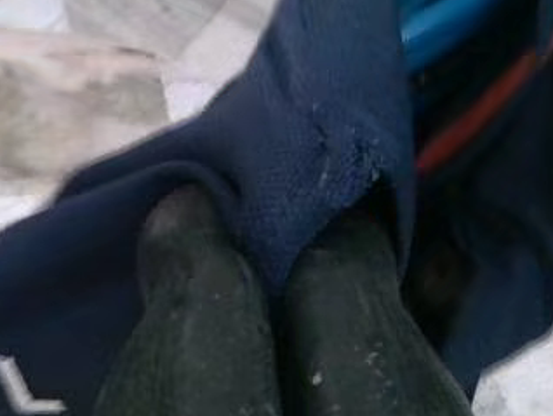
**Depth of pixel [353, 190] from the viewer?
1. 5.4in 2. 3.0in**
2. 3.0in

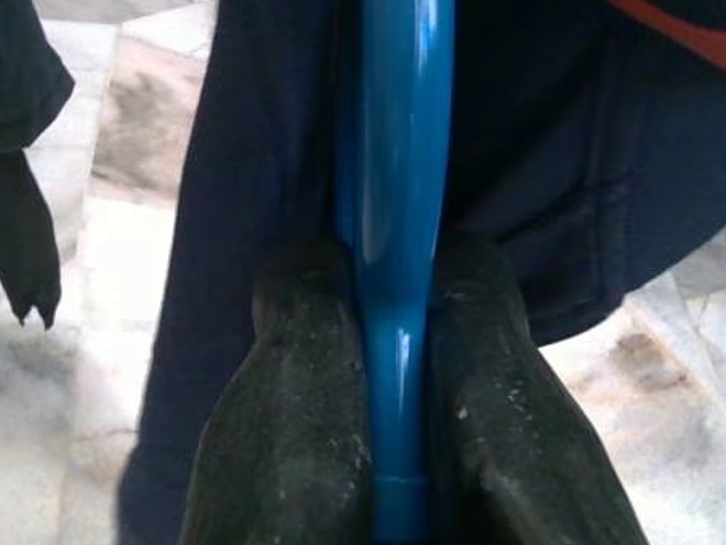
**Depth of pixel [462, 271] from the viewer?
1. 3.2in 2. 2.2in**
1. 3.2in

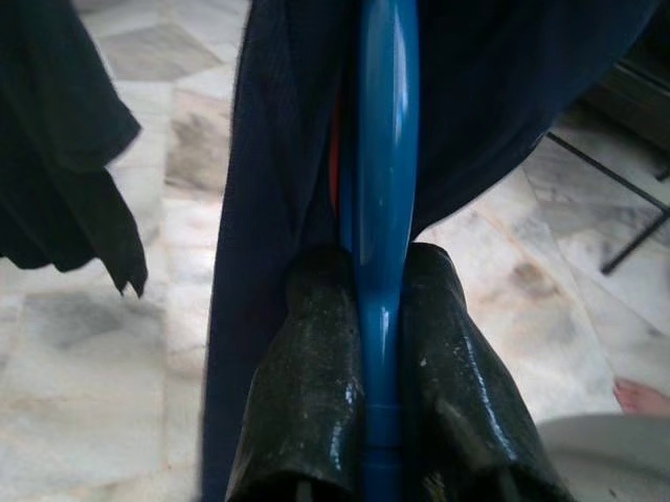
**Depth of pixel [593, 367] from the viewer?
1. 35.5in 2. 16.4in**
1. 35.5in

